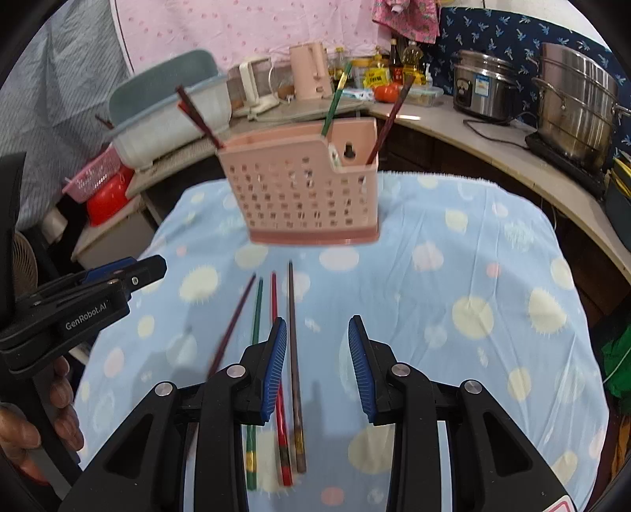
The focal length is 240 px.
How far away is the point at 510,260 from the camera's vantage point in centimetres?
24.2

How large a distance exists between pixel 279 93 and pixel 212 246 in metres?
0.861

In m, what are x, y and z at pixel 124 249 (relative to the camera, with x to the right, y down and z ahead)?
(-0.635, -0.050, 0.623)

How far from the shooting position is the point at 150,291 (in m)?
0.315

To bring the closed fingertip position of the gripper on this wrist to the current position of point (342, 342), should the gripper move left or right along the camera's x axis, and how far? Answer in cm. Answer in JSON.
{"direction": "right", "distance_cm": 2.3}

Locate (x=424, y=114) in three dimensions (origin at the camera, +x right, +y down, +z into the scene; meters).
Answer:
(0.347, -0.489, 0.629)

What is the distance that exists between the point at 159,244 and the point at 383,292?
38.4 centimetres

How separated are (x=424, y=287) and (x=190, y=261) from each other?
32.9cm

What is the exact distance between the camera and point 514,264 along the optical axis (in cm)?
23.7

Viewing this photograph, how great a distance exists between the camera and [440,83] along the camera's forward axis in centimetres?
90.6

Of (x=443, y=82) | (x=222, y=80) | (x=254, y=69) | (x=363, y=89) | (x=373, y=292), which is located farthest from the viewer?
(x=443, y=82)

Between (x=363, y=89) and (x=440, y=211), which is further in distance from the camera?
(x=363, y=89)

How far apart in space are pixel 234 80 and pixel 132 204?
590 millimetres

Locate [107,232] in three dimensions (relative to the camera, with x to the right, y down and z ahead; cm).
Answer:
(-65.9, -10.2, 55.5)

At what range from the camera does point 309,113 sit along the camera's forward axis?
0.624 meters

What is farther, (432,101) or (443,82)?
(443,82)

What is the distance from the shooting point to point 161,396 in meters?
0.059

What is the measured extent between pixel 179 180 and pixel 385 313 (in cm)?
67.3

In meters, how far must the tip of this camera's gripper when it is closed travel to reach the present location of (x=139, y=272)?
0.124

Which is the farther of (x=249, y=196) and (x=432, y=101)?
(x=432, y=101)

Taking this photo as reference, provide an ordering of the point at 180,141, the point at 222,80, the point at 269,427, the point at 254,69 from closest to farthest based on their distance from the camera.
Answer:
1. the point at 269,427
2. the point at 222,80
3. the point at 180,141
4. the point at 254,69

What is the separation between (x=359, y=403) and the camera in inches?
7.42

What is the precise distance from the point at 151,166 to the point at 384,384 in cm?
82.1

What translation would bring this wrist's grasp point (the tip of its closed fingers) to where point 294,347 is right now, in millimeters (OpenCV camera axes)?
(-24, 46, 104)

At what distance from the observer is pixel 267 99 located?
28.67 inches

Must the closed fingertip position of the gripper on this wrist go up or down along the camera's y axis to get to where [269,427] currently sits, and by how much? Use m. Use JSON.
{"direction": "down", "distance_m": 0.111}

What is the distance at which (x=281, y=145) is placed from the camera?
0.750 feet
